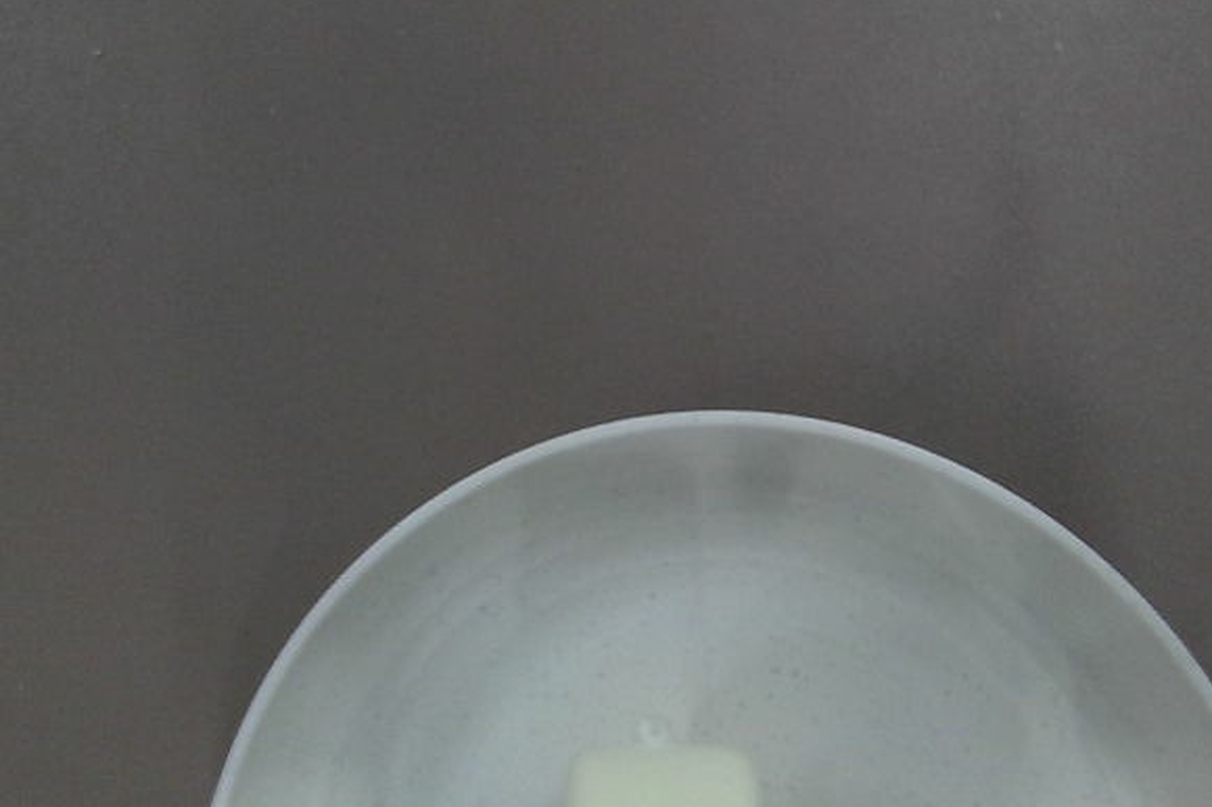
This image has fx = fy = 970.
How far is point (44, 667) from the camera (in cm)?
21.9
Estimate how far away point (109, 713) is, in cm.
21.6
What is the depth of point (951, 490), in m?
0.18
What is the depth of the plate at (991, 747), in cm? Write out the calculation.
Actual size ≈ 17.1 cm
Edges: (268, 676), (1202, 676)
Size in the image = 1202 - 268 = 934 px
Depth = focal length · actual size / size in the image = 970 · 17.1 / 934 = 17.8 cm
